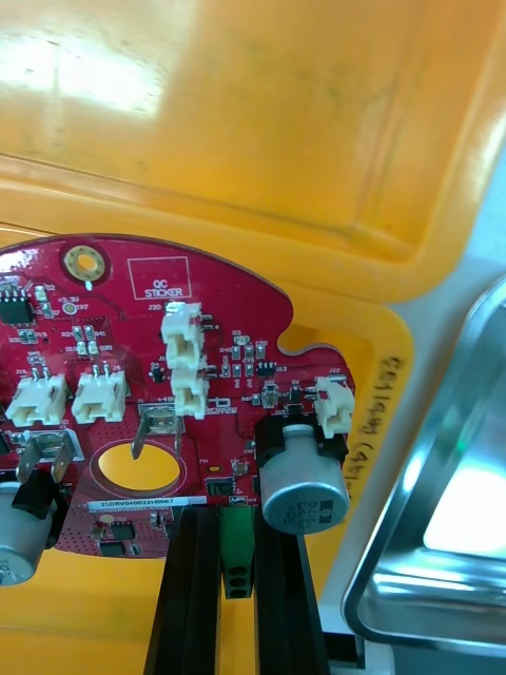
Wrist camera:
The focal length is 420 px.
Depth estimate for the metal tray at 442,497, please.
10.7 inches
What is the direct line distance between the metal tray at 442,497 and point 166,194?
10.0 inches
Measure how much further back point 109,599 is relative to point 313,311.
5.0 inches
